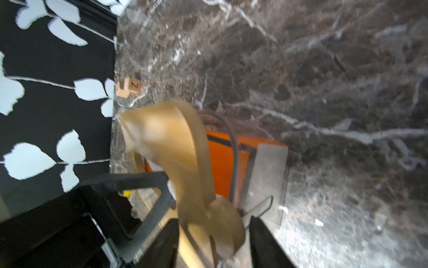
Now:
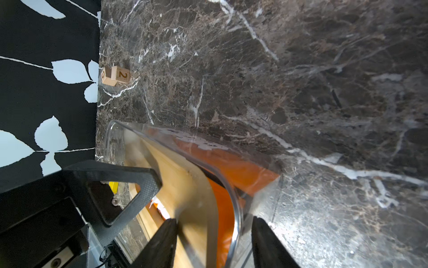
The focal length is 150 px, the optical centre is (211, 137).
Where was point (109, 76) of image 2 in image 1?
[122, 88]
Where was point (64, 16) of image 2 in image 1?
[86, 43]
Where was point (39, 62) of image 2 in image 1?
[64, 82]
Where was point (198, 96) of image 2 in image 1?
[202, 90]
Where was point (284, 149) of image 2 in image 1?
[290, 125]
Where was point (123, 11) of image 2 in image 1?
[135, 31]
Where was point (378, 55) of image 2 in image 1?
[377, 12]
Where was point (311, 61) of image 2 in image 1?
[309, 33]
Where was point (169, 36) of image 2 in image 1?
[175, 43]
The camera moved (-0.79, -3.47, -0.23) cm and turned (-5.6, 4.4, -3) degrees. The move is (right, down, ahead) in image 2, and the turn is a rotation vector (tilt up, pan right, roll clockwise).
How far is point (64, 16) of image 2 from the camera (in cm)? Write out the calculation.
Same point in image 1: (86, 43)
Lens distortion: small, but non-square pixels can throw off triangulation
Estimated depth ≈ 46.3 cm
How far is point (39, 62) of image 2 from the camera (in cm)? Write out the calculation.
Same point in image 1: (64, 82)
Lens distortion: small, but non-square pixels can throw off triangulation
Estimated depth ≈ 43.6 cm
